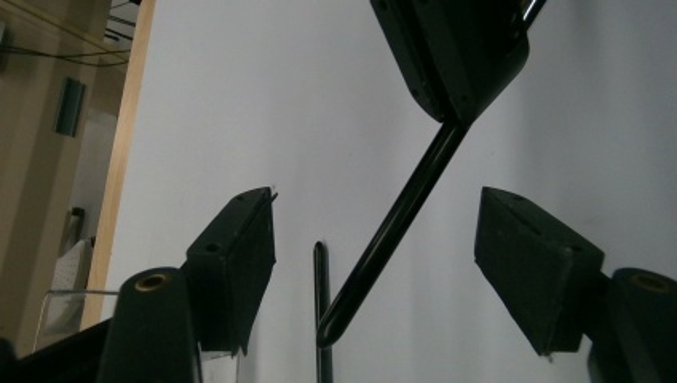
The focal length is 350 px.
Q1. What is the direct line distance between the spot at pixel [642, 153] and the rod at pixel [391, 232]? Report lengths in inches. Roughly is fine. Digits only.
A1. 5

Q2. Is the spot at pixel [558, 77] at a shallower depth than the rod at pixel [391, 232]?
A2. no

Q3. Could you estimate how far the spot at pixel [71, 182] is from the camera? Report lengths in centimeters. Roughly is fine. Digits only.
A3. 124

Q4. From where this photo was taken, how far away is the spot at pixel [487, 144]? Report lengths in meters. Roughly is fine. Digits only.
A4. 0.18

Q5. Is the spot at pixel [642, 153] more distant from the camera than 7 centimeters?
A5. yes

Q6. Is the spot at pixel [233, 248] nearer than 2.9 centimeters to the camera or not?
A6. no

